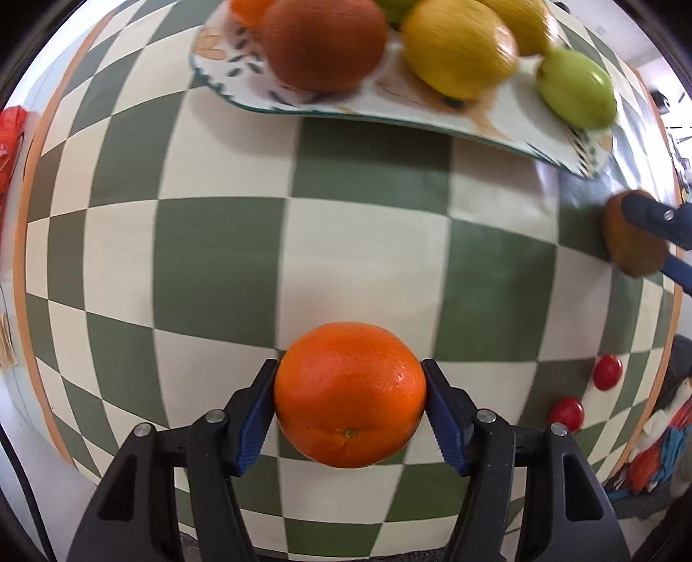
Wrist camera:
the patterned plate seen at x=389, y=101 z-depth - 9.9 centimetres
range the spot at x=488, y=241 to the patterned plate seen at x=389, y=101 - 8.4 centimetres
3D dist the spot at x=188, y=308 to the spot at x=546, y=291 - 19.8 centimetres
the spot at x=370, y=159 camera range - 11.3 centimetres
